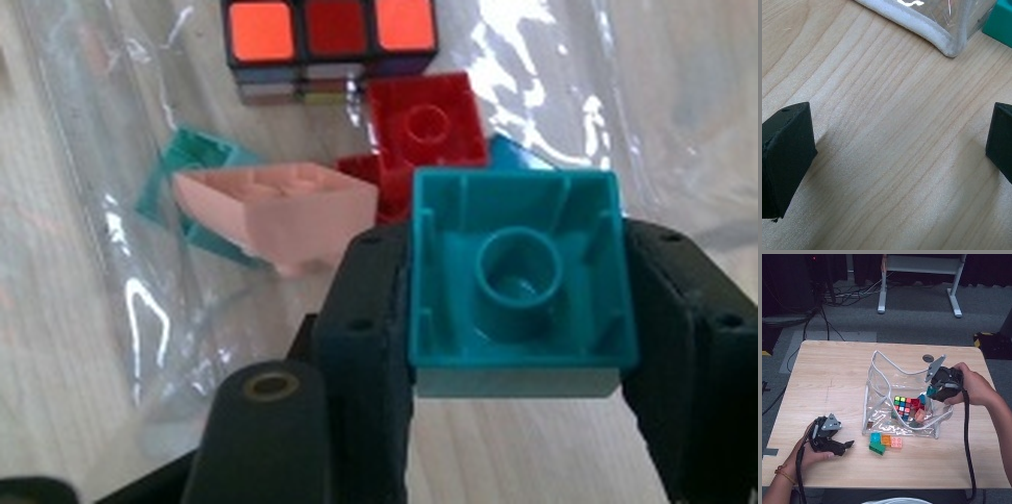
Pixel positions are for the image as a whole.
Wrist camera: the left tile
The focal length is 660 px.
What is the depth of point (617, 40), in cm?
25.7
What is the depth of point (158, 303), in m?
0.212
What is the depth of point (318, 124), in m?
0.226
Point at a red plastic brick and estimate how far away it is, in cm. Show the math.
Position in the image: (427, 128)
Opposite edges: (351, 173), (472, 93)
Size in pixels = √((472 − 351)² + (173 − 93)²) = 145 px
Actual size ≈ 4.5 cm
Depth = focal length × actual size ÷ size in pixels = 660 × 4.5 ÷ 145 = 20.5 cm
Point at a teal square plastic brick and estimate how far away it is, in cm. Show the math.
Position in the image: (518, 276)
Opposite edges: (522, 167), (522, 396)
Size in pixels = 396 − 167 = 229 px
Actual size ≈ 3.3 cm
Depth = focal length × actual size ÷ size in pixels = 660 × 3.3 ÷ 229 = 9.5 cm
